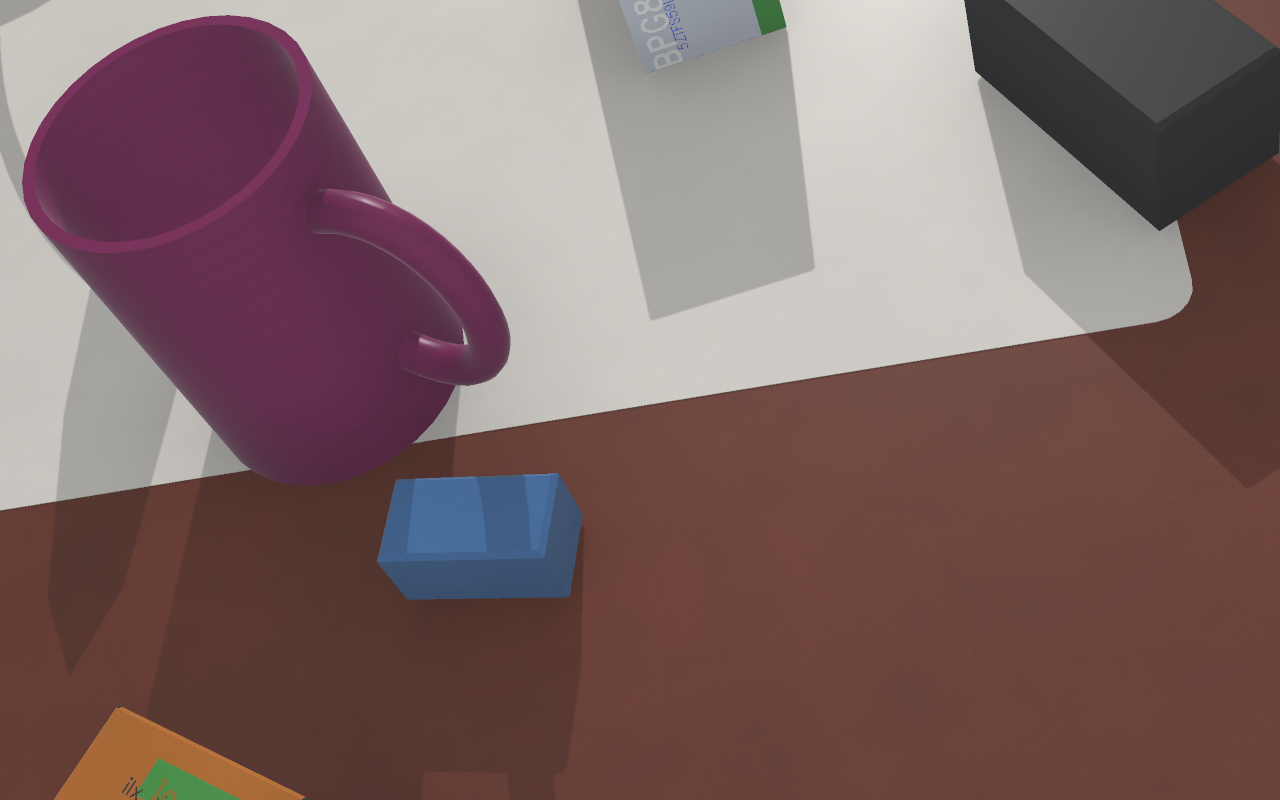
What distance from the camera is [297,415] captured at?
0.409 meters

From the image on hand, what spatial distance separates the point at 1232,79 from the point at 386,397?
0.691ft

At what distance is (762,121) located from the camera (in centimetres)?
46.4

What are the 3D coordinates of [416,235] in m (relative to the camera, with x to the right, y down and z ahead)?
(-0.048, -0.035, 0.364)

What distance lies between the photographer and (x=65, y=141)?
395mm

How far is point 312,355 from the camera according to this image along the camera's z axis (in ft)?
1.299

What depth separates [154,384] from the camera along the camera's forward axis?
0.470 meters

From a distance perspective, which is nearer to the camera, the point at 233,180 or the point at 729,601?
the point at 729,601

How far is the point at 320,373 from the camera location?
0.401m

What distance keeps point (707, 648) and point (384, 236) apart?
0.377ft

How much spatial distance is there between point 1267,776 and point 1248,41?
0.539 ft

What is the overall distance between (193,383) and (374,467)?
5.3 centimetres

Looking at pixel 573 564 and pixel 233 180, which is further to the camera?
pixel 233 180

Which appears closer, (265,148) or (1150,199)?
(1150,199)

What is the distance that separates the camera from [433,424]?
17.14 inches

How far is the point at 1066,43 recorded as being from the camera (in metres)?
0.400

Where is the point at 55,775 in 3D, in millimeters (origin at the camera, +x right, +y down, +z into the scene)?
(-140, 90, 407)
